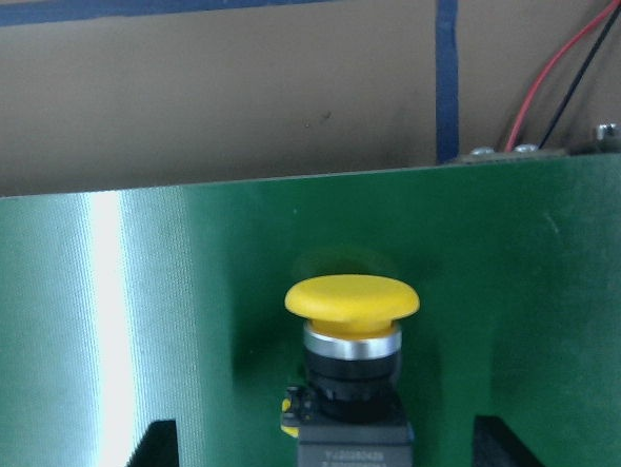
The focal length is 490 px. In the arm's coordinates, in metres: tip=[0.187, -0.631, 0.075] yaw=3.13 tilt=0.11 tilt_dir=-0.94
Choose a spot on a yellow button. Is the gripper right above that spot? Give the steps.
Yellow button: at (345, 306)
Spot straight below the gripper: (322, 429)
Error right in the image ≈ 0.009 m
Error up in the image ≈ 0.042 m
Image right, in the arm's axes = (cos(yaw), sin(yaw)) = (cos(3.13), sin(3.13)) = (-1.000, 0.012)
Image up, in the arm's axes = (-sin(yaw), cos(yaw)) = (-0.012, -1.000)
Move = error right · image right + error up · image up = 0.009 · (-1.000, 0.012) + 0.042 · (-0.012, -1.000) = (-0.010, -0.042) m
Target = tip + move = (0.187, -0.631) + (-0.010, -0.042) = (0.177, -0.673) m
Distance to move = √((-0.010)² + (-0.042)²) = 0.043 m
Lined up (within 0.02 m)? 0.043 ≥ 0.02, so no
